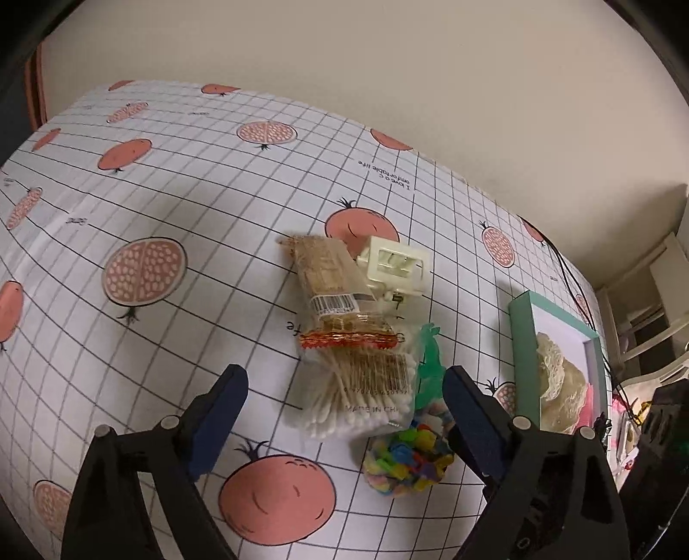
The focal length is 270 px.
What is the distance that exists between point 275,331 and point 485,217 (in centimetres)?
31.7

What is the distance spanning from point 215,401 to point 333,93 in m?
0.42

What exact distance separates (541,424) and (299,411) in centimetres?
20.7

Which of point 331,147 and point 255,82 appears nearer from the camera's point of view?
point 331,147

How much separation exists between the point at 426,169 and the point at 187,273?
1.042 feet

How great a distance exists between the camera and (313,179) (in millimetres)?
243

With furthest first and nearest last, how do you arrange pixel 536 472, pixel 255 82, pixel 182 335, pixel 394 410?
1. pixel 255 82
2. pixel 182 335
3. pixel 394 410
4. pixel 536 472

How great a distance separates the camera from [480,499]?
0.15m

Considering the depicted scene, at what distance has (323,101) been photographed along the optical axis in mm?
327

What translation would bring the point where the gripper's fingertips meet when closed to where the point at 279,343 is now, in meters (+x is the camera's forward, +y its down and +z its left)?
(0.033, -0.005, 0.041)

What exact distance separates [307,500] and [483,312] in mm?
221

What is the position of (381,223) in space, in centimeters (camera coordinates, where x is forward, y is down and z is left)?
(24.2, -6.9, -3.6)

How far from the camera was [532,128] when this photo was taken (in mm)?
274

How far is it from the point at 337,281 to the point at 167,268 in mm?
124

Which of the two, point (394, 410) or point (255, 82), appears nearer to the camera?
point (394, 410)

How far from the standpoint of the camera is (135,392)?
4.62 inches

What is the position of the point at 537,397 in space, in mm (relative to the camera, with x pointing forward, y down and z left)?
(173, 89, -170)

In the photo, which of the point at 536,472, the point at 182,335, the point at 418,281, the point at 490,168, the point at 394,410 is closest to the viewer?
the point at 536,472

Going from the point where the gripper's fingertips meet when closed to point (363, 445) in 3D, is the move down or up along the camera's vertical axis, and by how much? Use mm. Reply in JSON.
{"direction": "down", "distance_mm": 60}

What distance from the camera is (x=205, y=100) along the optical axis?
0.27m

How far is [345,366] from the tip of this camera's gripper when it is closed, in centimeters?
0.7

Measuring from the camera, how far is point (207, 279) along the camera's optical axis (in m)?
0.17

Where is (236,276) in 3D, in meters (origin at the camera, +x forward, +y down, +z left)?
(0.174, -0.014, 0.075)

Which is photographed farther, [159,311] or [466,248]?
[466,248]

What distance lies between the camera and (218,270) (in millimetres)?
172

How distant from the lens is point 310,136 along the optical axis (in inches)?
11.03

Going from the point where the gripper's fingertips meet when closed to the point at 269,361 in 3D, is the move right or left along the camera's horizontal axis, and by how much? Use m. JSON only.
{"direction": "left", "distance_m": 0.046}
